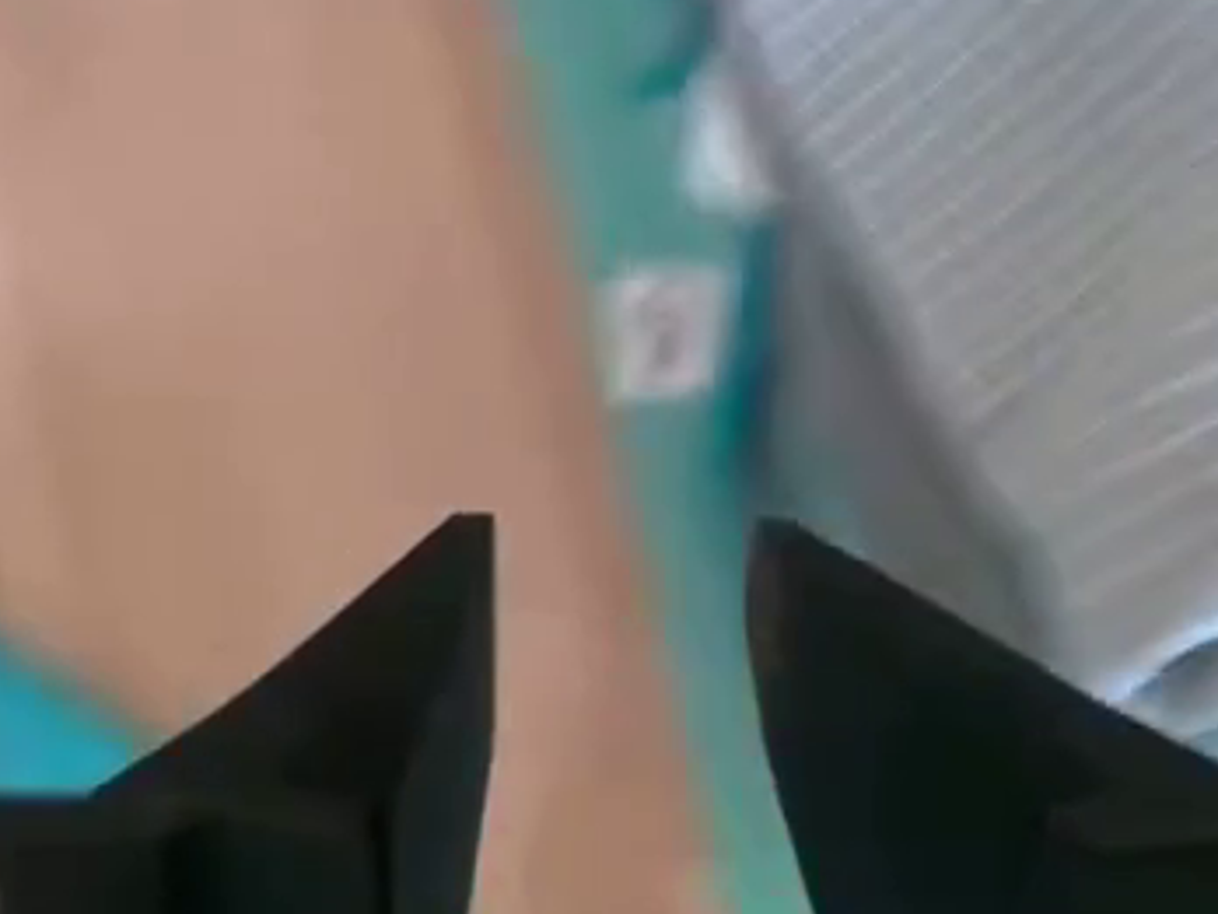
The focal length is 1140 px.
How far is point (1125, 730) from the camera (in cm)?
7.0
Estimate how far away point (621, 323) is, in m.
0.22
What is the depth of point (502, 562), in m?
0.31
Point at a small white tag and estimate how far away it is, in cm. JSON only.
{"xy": [663, 299], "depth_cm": 22.0}
